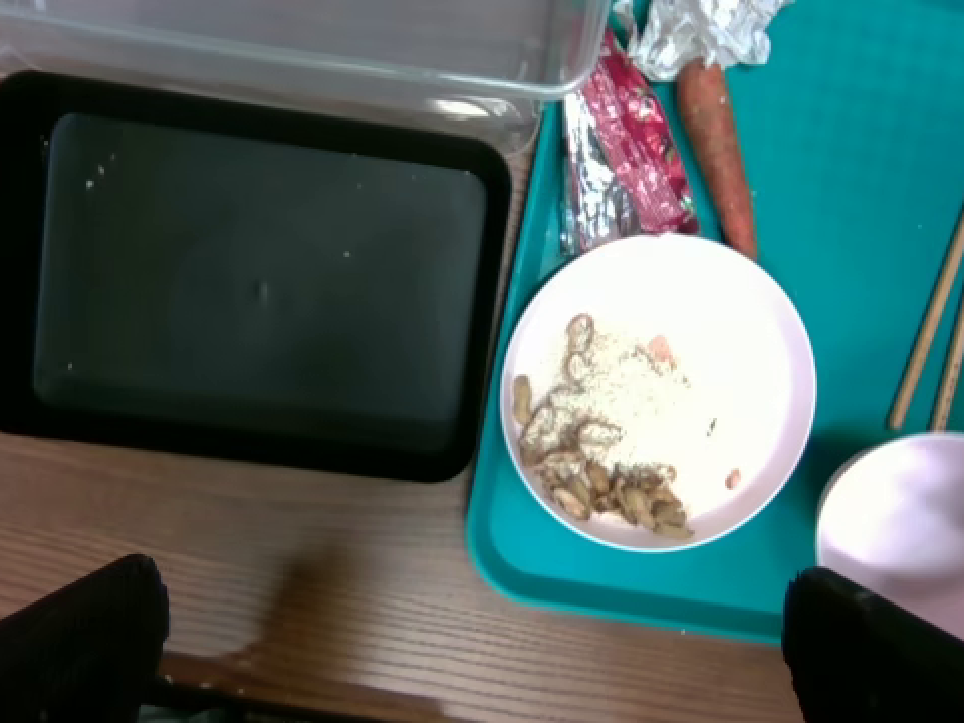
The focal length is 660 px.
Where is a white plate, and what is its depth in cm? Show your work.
Position in the image: (669, 284)
Edges: (657, 237), (657, 551)
Span in the image = 551 − 237 = 314 px
True span ≈ 18.4 cm
Depth = focal length × true span ÷ span in the image = 660 × 18.4 ÷ 314 = 38.7 cm
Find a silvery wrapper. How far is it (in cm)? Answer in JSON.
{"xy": [709, 31], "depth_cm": 34.9}
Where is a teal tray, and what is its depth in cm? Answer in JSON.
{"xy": [866, 111], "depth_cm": 38.9}
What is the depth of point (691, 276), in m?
0.380
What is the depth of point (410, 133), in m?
0.363
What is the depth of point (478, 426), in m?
0.386
